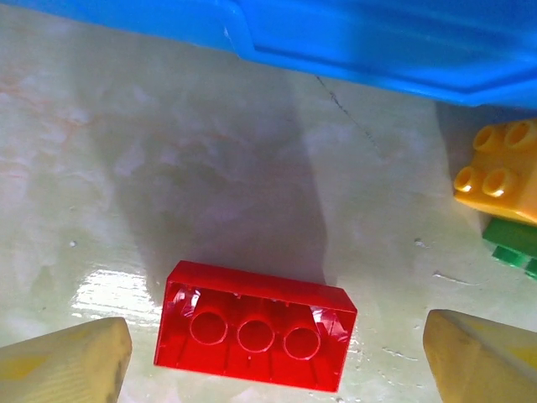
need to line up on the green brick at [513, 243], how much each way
Shift it 0.08 meters to the right and 0.01 meters up.
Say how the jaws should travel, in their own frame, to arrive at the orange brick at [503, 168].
0.07 meters to the right, 0.04 meters up and 0.03 meters forward to get there.
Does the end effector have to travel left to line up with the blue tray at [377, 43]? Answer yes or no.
No
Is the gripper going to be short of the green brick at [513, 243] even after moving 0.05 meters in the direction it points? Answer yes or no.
No
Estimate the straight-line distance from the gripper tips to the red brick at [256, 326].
0.02 meters in a straight line.
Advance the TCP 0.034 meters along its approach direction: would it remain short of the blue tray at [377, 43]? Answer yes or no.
No
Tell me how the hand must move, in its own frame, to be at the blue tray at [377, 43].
Using the gripper's own axes, the move from the fingertips to the blue tray at [377, 43] is 0.02 meters to the right, 0.07 meters up and 0.02 meters forward.
